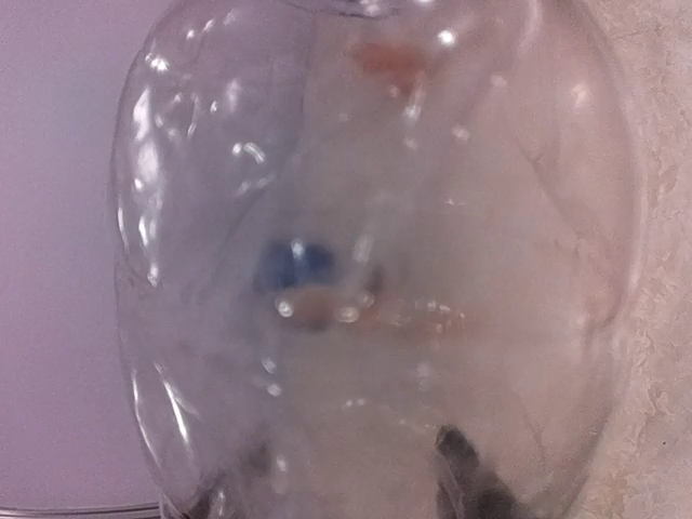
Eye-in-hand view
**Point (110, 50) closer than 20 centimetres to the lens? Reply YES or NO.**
NO

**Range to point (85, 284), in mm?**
roughly 494 millimetres

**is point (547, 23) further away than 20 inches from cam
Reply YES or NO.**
NO

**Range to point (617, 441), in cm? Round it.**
roughly 25 centimetres

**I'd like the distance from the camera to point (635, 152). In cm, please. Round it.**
roughly 27 centimetres

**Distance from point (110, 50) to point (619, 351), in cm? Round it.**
roughly 81 centimetres

